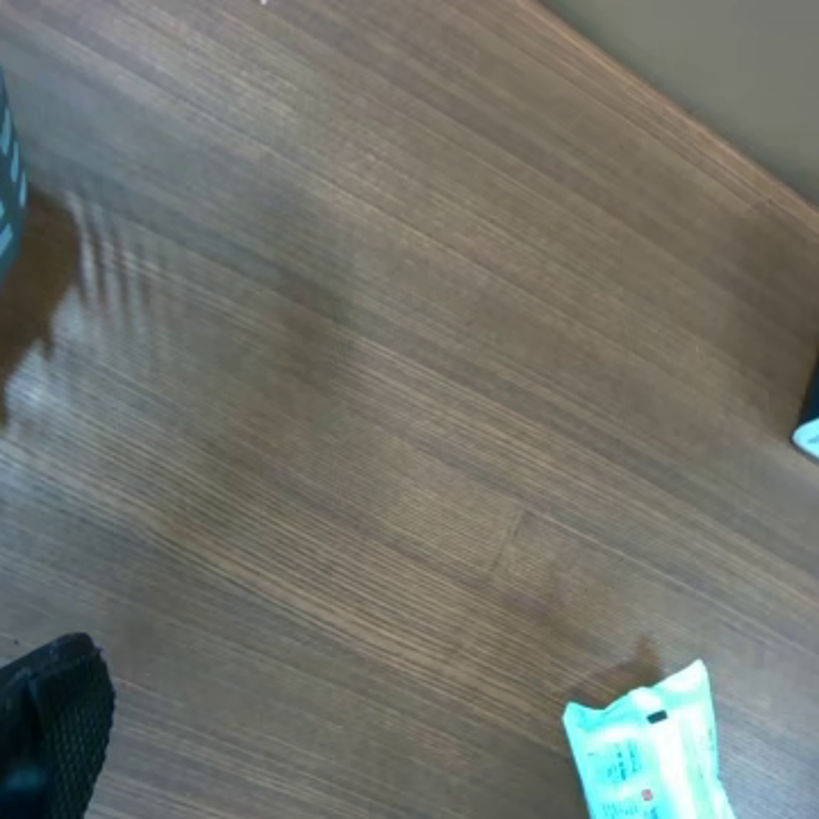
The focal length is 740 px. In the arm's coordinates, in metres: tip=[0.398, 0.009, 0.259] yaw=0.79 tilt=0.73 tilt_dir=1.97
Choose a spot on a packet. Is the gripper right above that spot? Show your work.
Packet: pixel (647, 758)
Spot straight below the gripper: (293, 594)
Gap right in the image ≈ 0.185 m
Gap up in the image ≈ -0.084 m
Image right, in the arm's axes = (cos(yaw), sin(yaw)) = (cos(0.79), sin(0.79)) = (0.704, 0.710)
Image up, in the arm's axes = (-sin(yaw), cos(yaw)) = (-0.710, 0.704)
Move = gap right * image right + gap up * image up = 0.185 * (0.704, 0.710) + (-0.084) * (-0.710, 0.704) = (0.190, 0.072) m
Goal = tip + move = (0.398, 0.009) + (0.190, 0.072) = (0.588, 0.081) m
Length of the move = sqrt(0.190^2 + 0.072^2) = 0.203 m
Lined up (within 0.02 m)? 0.203 >= 0.02, so no
